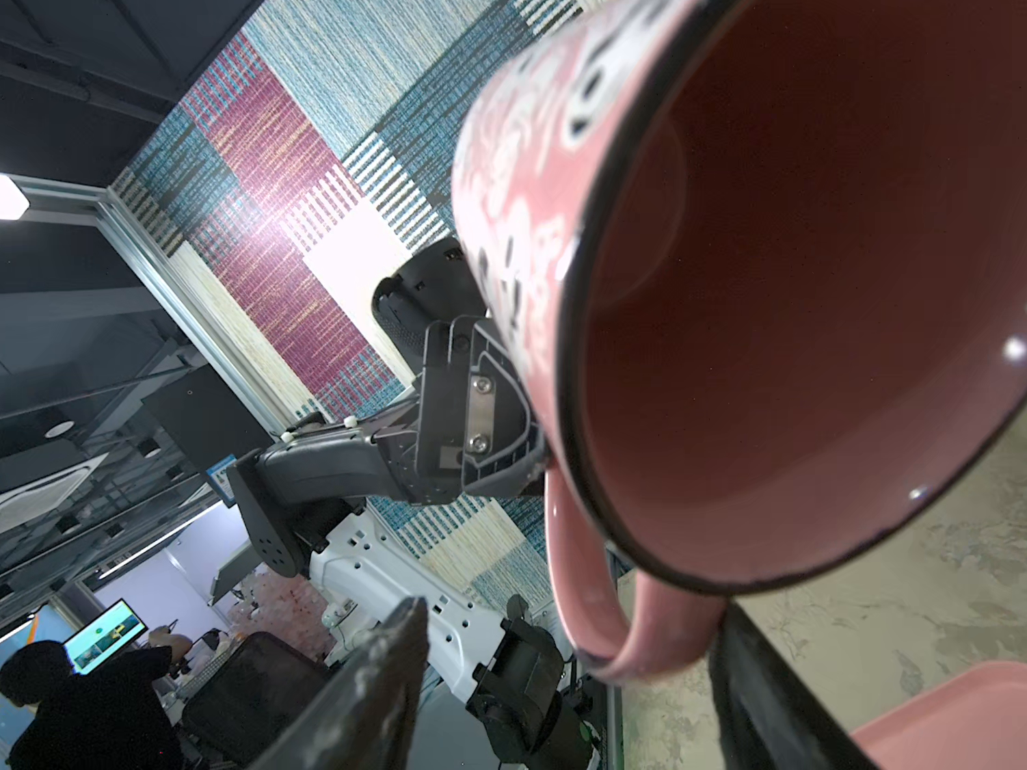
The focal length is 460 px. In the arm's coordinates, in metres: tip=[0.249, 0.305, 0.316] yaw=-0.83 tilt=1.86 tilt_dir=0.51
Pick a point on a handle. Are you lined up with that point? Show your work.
Handle: at (667, 643)
Where the gripper would land, going straight down: (583, 646)
Error right in the picture ≈ 0.017 m
Error up in the picture ≈ -0.011 m
Picture right, in the arm's axes = (cos(yaw), sin(yaw)) = (cos(-0.83), sin(-0.83)) = (0.675, -0.738)
Picture up, in the arm's axes = (-sin(yaw), cos(yaw)) = (0.738, 0.675)
Move = error right × picture right + error up × picture up = 0.017 × (0.675, -0.738) + (-0.011) × (0.738, 0.675) = (0.003, -0.020) m
New position = tip + move = (0.249, 0.305) + (0.003, -0.020) = (0.252, 0.285) m
Length of the move = √(0.003² + (-0.020)²) = 0.02022 m
Lined up (within 0.02 m)? 0.02022 ≥ 0.02, so no
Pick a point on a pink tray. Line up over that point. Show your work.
Pink tray: at (1000, 717)
Where the gripper would land, going straight down: (583, 646)
Error right in the picture ≈ 0.105 m
Error up in the picture ≈ 0.164 m (measured in the arm's xy plane; from this camera angle, the point appears below the landing spot)
Picture right, in the arm's axes = (cos(yaw), sin(yaw)) = (cos(-0.83), sin(-0.83)) = (0.675, -0.738)
Picture up, in the arm's axes = (-sin(yaw), cos(yaw)) = (0.738, 0.675)
Move = error right × picture right + error up × picture up = 0.105 × (0.675, -0.738) + 0.164 × (0.738, 0.675) = (0.192, 0.033) m
New position = tip + move = (0.249, 0.305) + (0.192, 0.033) = (0.441, 0.338) m
Length of the move = √(0.192² + 0.033²) = 0.195 m
Lined up before the move (within 0.02 m)? 0.195 ≥ 0.02, so no
